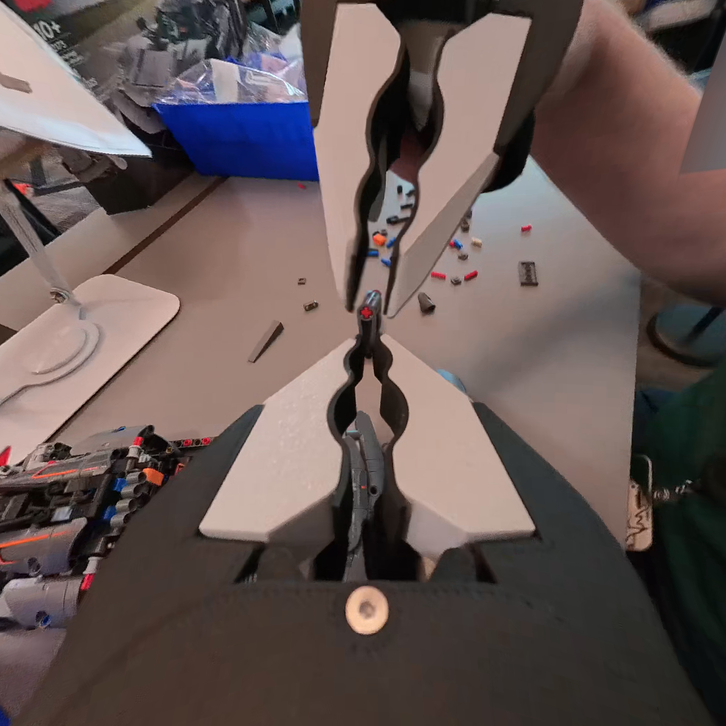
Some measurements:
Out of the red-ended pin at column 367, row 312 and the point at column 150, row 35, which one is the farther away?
The point at column 150, row 35
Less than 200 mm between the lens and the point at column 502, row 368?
No
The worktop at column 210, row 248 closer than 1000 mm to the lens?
Yes
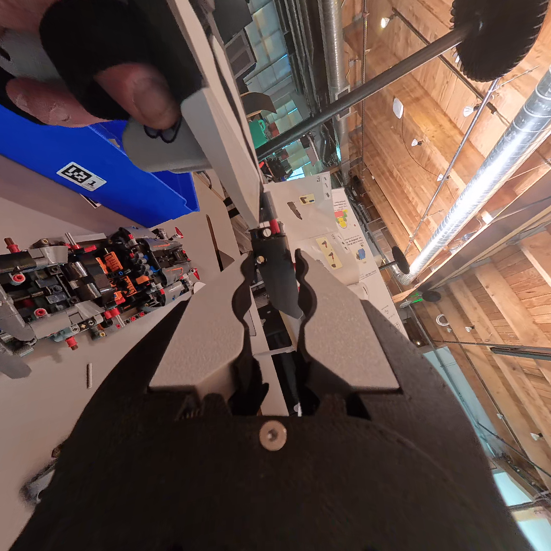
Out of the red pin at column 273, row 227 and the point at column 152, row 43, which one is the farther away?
The red pin at column 273, row 227
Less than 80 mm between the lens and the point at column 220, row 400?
Yes
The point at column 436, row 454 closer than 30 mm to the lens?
No
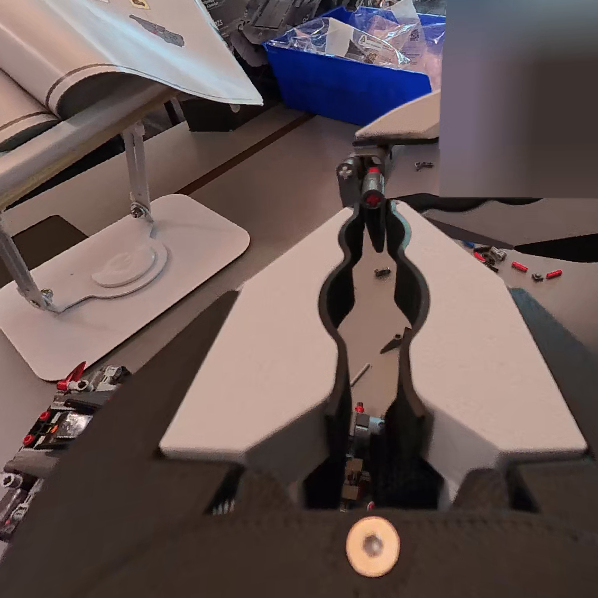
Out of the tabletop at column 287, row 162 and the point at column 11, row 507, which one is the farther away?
The tabletop at column 287, row 162
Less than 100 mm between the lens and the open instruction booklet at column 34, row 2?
No
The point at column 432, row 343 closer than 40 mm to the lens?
No
